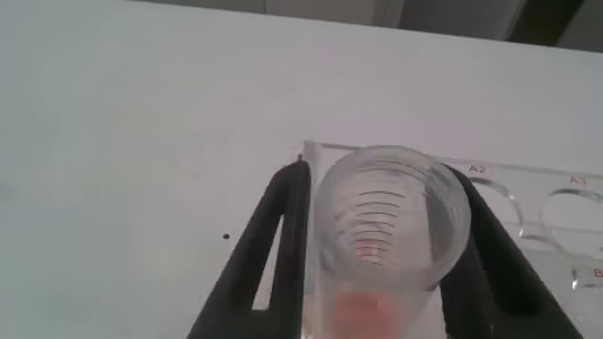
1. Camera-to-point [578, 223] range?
About 15.0 cm.
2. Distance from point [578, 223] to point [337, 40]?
About 18.8 cm.
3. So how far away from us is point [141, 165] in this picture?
About 22.5 cm.
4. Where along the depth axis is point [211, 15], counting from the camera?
About 29.7 cm.
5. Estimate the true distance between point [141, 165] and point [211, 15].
About 12.6 cm.
